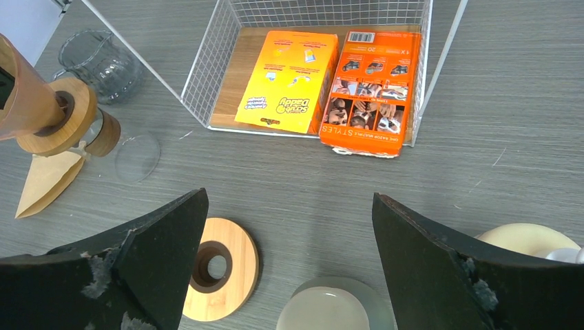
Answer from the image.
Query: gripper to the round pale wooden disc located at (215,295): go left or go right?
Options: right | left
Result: left
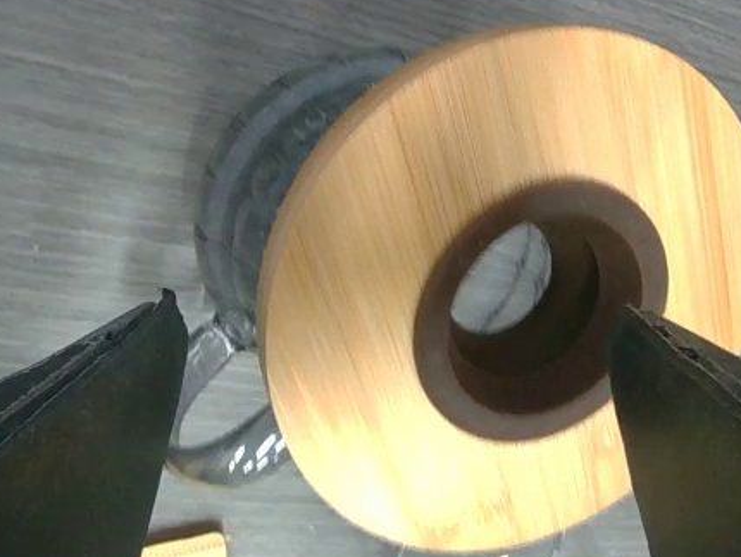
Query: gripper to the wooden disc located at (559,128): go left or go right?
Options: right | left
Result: right
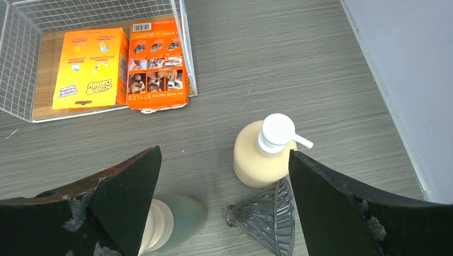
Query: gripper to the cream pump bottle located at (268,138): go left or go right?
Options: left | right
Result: right
